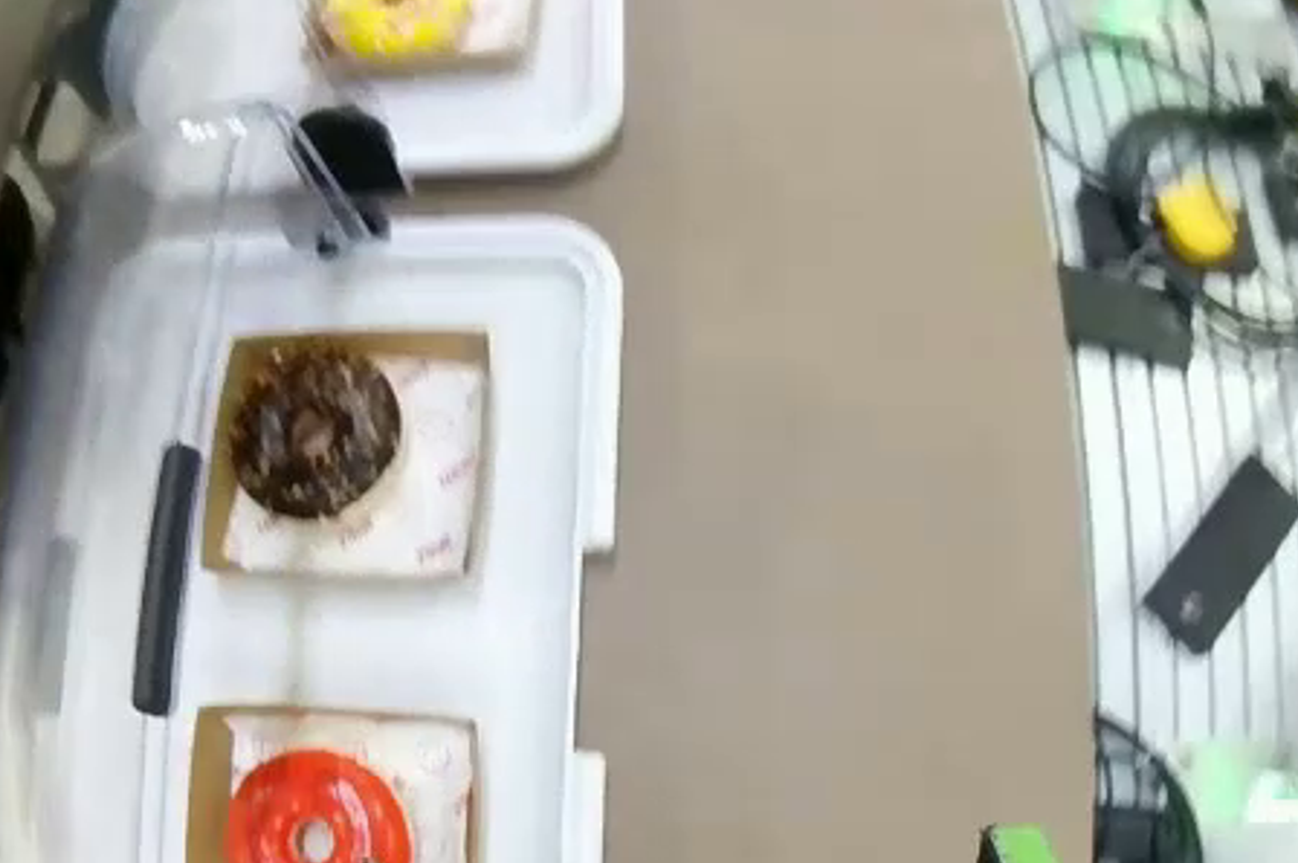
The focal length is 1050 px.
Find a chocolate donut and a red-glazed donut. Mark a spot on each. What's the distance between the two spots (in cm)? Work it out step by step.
Chocolate donut: pixel (320, 415), depth ≈ 51.6 cm
Red-glazed donut: pixel (294, 792), depth ≈ 47.8 cm
Difference across the image ≈ 18.3 cm
Depth difference = 51.6 − 47.8 = 3.8 cm
Straight-line distance = √(difference across the image² + depth difference²) = √(18.3² + 3.8²) = 18.7 cm
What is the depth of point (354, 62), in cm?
56.8
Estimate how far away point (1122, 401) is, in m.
0.671
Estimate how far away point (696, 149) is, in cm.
57.2
